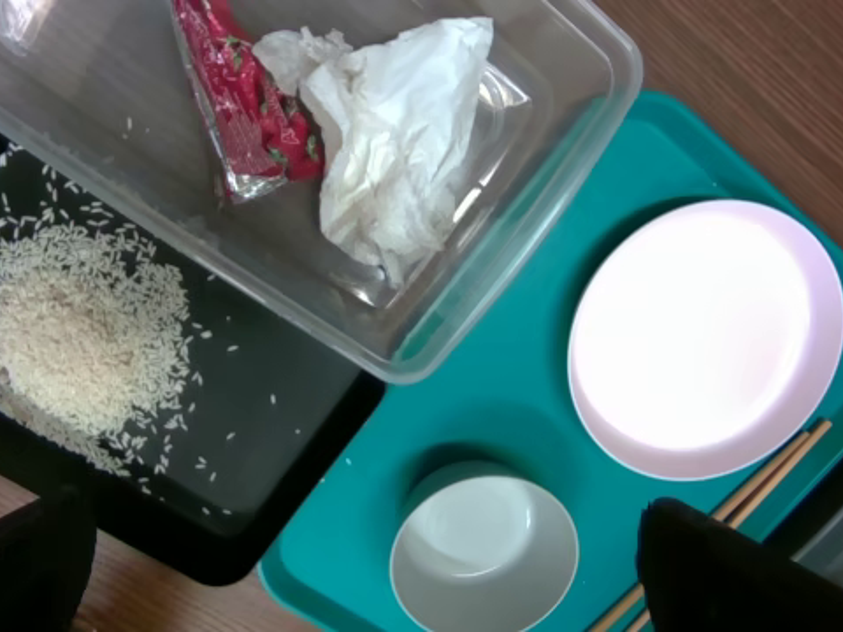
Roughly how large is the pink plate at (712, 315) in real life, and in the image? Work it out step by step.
True size ≈ 18.8 cm
Edges: (600, 445), (810, 236)
Size in pixels = √((810 - 600)² + (445 - 236)²) = 296 px
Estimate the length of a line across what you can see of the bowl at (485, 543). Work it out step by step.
True size ≈ 11.9 cm
Edges: (394, 546), (576, 546)
Size in pixels = 576 - 394 = 182 px
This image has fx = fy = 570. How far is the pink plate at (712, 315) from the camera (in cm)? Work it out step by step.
Depth = focal length × true size / size in pixels = 570 × 18.8 / 296 = 36.2 cm
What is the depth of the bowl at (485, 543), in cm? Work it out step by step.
Depth = focal length × true size / size in pixels = 570 × 11.9 / 182 = 37.3 cm
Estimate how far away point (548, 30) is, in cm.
26.1
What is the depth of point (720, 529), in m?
0.079
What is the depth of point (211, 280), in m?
0.355
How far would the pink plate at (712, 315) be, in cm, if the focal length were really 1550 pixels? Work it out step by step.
Depth = focal length × true size / size in pixels = 1550 × 18.8 / 296 = 98.4 cm
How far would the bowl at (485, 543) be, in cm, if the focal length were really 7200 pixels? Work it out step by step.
Depth = focal length × true size / size in pixels = 7200 × 11.9 / 182 = 470.8 cm
